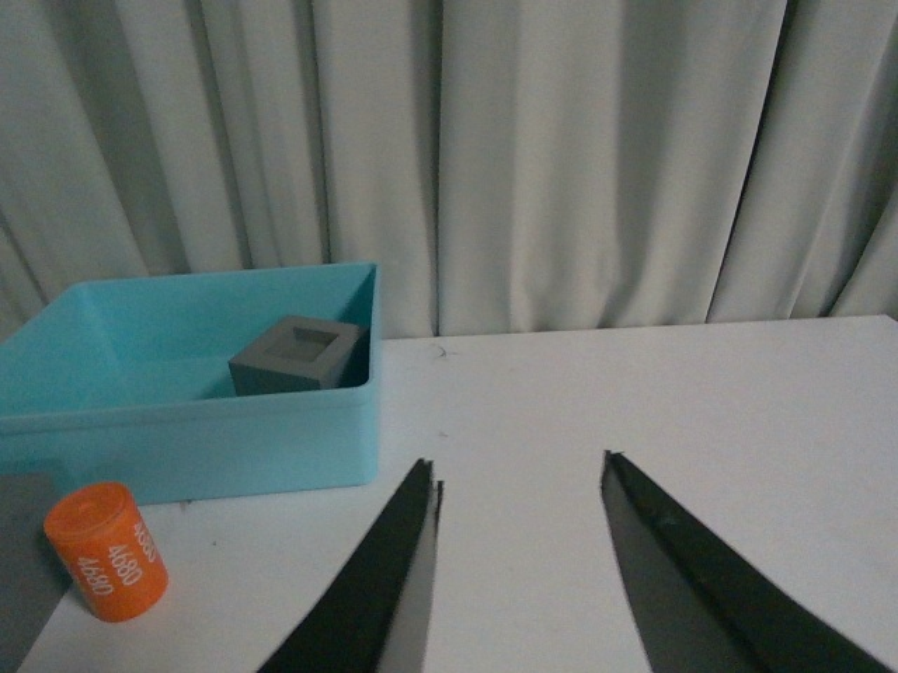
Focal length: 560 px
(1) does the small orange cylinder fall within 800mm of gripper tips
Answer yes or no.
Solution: yes
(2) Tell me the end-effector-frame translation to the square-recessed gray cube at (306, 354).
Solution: left by 136mm / down by 186mm / forward by 347mm
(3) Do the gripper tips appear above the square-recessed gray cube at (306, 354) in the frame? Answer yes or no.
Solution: no
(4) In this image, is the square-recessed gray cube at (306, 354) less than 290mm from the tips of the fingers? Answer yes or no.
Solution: no
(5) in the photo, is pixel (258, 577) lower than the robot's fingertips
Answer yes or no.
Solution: yes
